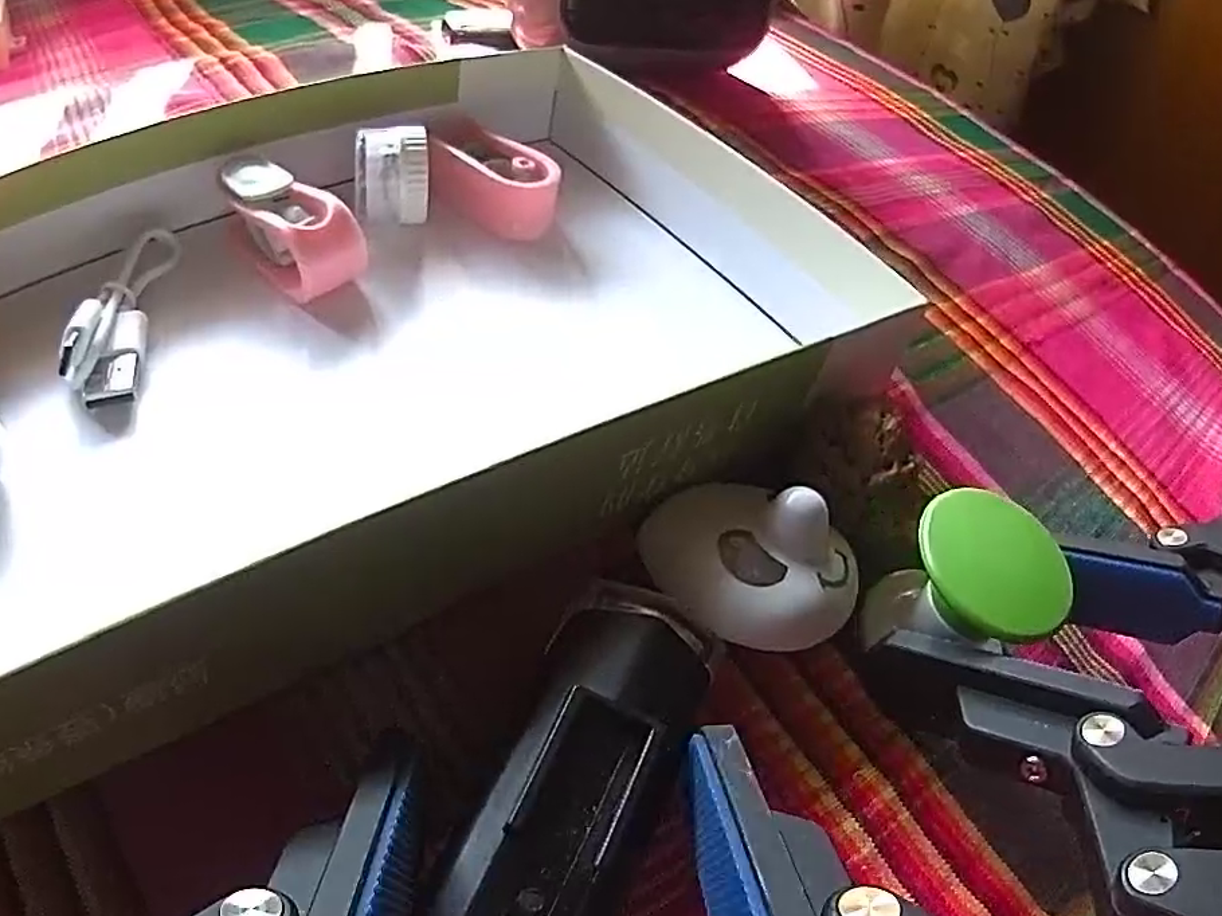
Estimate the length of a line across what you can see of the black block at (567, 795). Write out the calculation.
True span ≈ 2.1 cm
Edge pixels: (505, 765), (644, 833)
Span in pixels = sqrt((644 - 505)^2 + (833 - 765)^2) = 155 px
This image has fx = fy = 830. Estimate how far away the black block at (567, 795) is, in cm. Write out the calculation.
Distance from the camera = focal length * true span / span in pixels = 830 * 2.1 / 155 = 11.2 cm
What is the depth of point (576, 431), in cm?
12.2
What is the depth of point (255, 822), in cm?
11.9
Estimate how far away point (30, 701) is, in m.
0.092
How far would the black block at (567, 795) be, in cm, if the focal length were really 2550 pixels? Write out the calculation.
Distance from the camera = focal length * true span / span in pixels = 2550 * 2.1 / 155 = 34.5 cm
